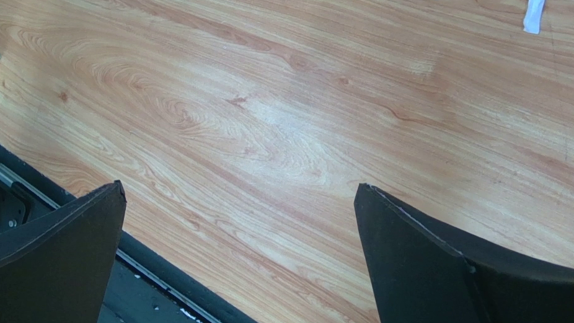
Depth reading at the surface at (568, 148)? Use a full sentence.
Measured from the camera, the surface at (568, 148) is 0.326 m away.
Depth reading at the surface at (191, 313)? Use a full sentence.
Measured from the camera, the surface at (191, 313) is 0.453 m away.
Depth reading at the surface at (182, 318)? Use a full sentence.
Measured from the camera, the surface at (182, 318) is 0.454 m away.
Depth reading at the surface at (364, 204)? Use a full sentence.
Measured from the camera, the surface at (364, 204) is 0.143 m away.
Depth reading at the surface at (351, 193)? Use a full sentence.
Measured from the camera, the surface at (351, 193) is 0.383 m away.
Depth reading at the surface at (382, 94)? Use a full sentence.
Measured from the camera, the surface at (382, 94) is 0.368 m away.
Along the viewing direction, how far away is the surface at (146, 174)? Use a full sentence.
The camera is separated from the surface at (146, 174) by 0.463 m.
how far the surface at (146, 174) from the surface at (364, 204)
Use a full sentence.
The vector from the surface at (146, 174) to the surface at (364, 204) has a length of 0.374 m.
